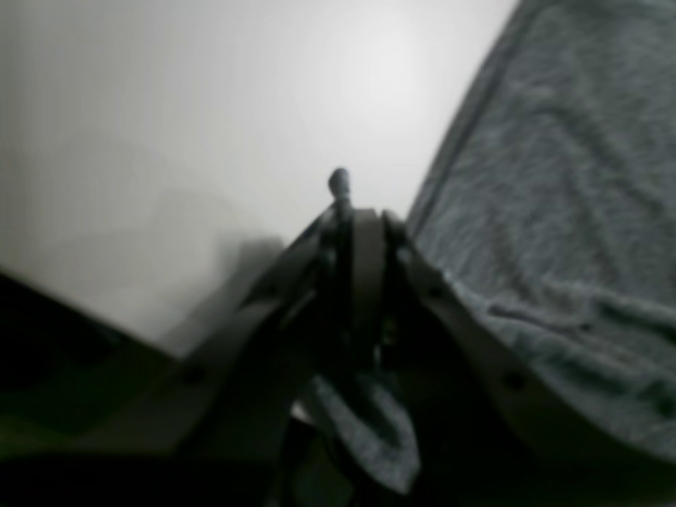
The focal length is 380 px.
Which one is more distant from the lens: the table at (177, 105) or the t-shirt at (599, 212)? the t-shirt
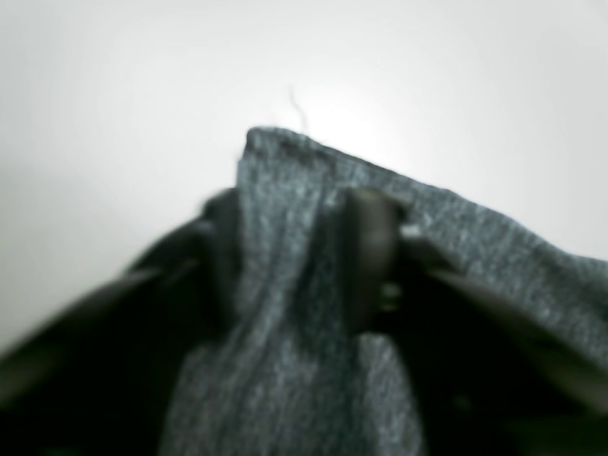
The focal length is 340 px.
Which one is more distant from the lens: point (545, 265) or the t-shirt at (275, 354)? point (545, 265)
